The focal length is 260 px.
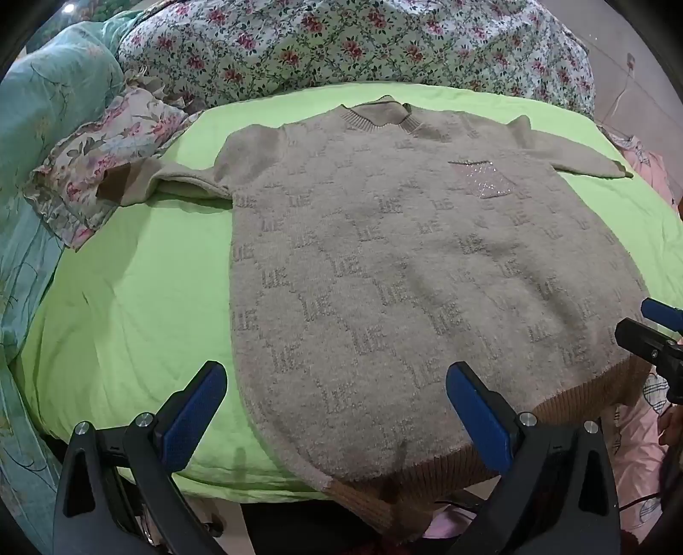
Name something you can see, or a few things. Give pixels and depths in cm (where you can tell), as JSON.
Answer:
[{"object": "beige fuzzy sweater", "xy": [406, 265], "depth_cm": 22.0}, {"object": "sparkly chest pocket", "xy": [485, 177], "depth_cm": 28.6}, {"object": "teal blanket", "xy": [47, 111]}, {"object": "floral quilt", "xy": [342, 47]}, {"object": "green sheet", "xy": [128, 308], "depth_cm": 25.2}, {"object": "floral pillow", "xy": [107, 154]}]

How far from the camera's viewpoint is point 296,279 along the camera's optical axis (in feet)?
0.727

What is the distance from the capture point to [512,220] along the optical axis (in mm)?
233

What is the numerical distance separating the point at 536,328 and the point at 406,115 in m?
0.401

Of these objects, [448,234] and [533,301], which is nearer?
[533,301]

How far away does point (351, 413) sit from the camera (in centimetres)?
16.8

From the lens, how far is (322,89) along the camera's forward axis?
18.76 inches

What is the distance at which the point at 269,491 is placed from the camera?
16.8cm

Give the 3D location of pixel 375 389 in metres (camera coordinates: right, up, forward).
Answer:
(0.027, -0.074, 0.174)

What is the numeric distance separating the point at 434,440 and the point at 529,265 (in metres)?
0.173

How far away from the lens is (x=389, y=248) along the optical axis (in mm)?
228

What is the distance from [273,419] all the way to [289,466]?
1.48 inches

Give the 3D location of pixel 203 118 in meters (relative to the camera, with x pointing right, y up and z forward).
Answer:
(-0.309, 0.385, 0.467)

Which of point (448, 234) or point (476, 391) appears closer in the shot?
point (476, 391)

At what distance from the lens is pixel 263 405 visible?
6.96 inches

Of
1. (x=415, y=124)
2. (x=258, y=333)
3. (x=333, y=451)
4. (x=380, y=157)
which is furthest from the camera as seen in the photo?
(x=415, y=124)

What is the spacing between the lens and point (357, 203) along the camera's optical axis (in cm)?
25.6

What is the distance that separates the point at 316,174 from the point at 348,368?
234mm
